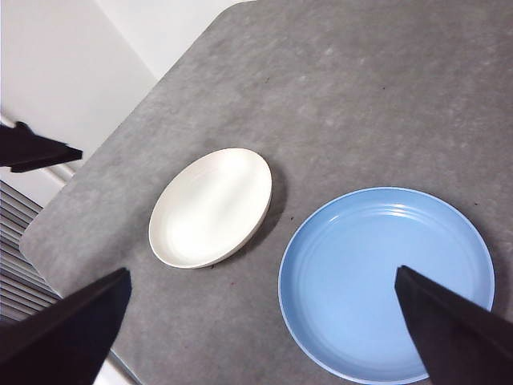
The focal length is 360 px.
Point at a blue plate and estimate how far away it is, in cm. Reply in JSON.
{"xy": [385, 281], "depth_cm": 36.2}
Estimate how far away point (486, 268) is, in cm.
31.4
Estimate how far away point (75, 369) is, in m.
0.093
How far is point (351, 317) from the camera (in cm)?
35.4
